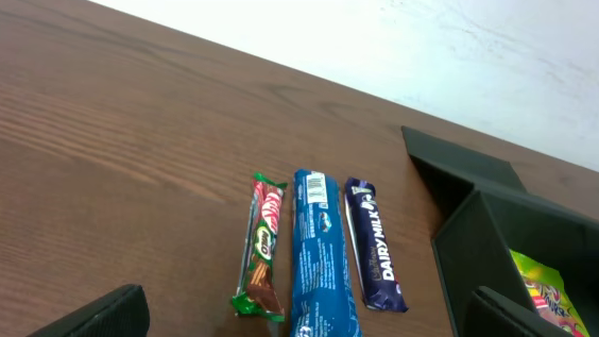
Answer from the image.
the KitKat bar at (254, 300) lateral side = left
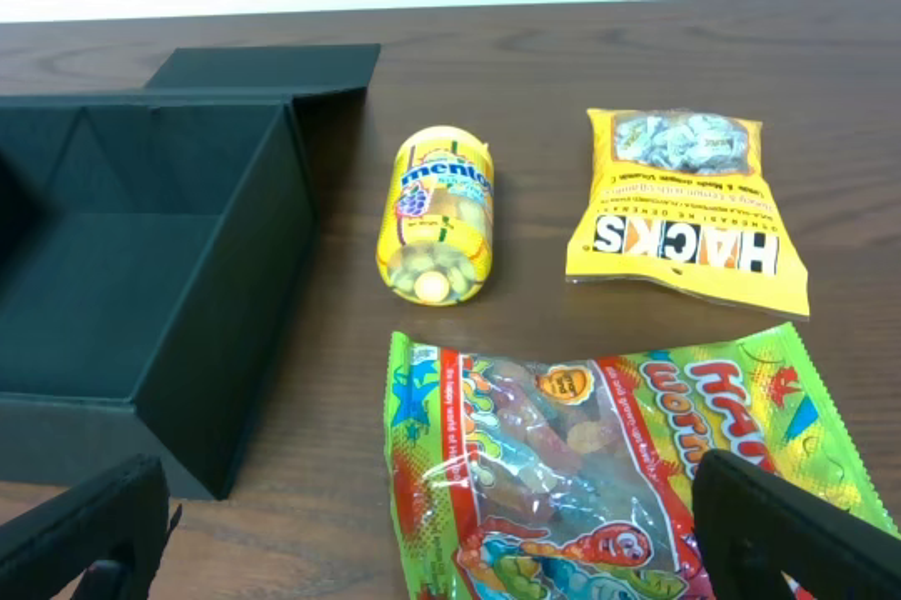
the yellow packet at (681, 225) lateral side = right
